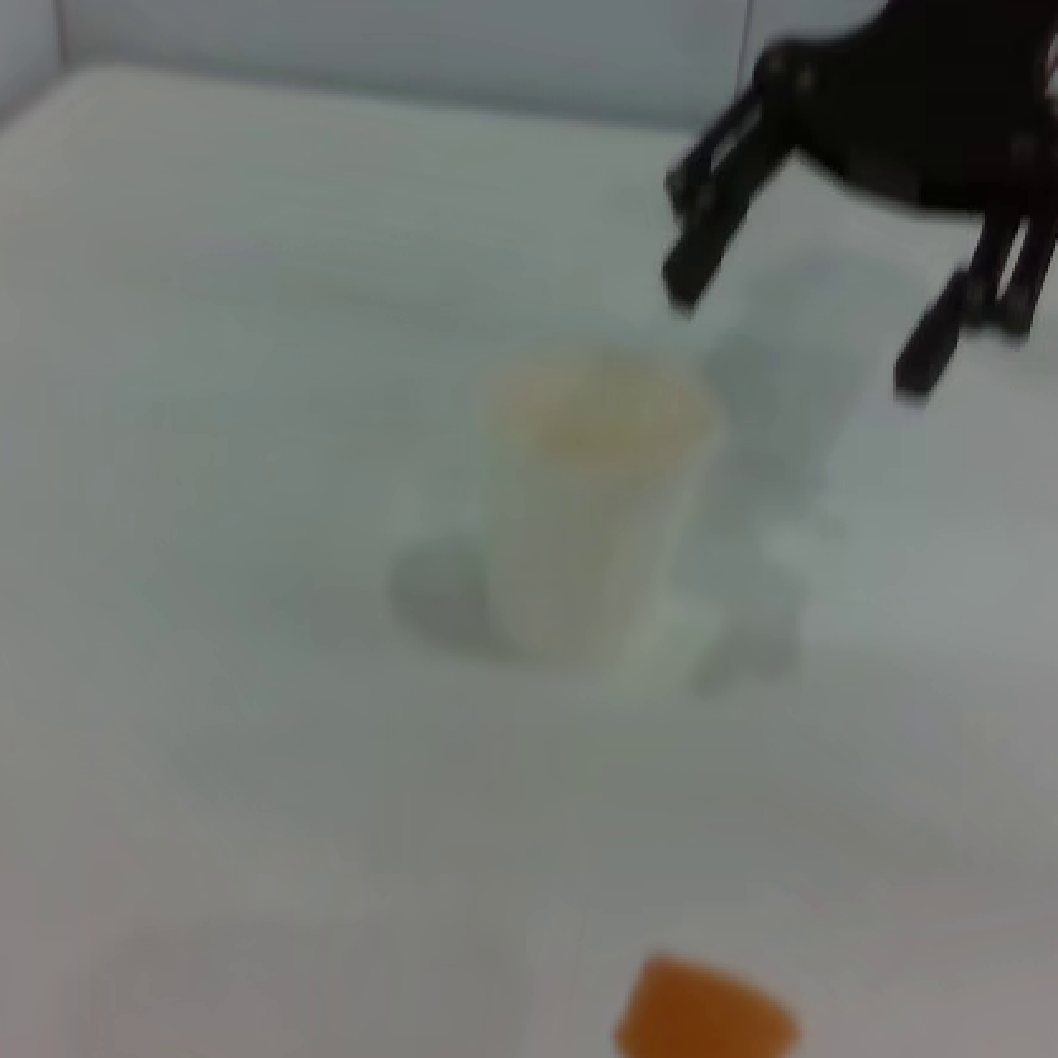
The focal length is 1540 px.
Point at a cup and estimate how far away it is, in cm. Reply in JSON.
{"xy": [593, 512], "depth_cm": 42.0}
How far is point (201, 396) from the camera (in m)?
0.58
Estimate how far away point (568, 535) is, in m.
0.43
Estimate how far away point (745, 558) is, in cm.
51.7
